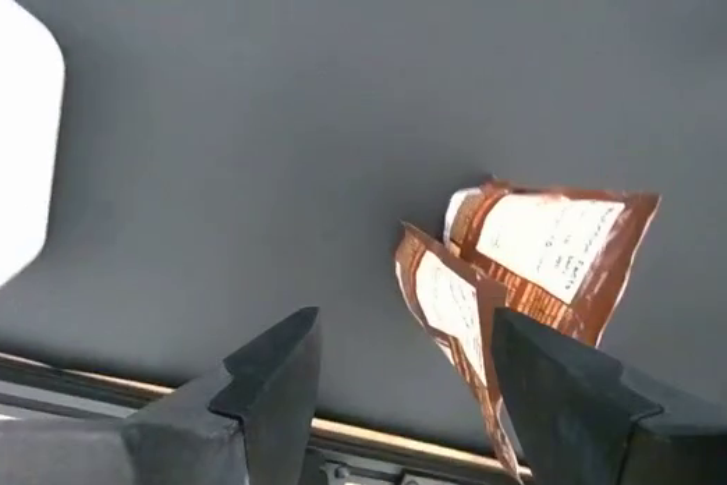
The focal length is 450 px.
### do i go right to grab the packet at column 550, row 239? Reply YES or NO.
YES.

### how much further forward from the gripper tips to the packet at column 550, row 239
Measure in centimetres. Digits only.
7.7

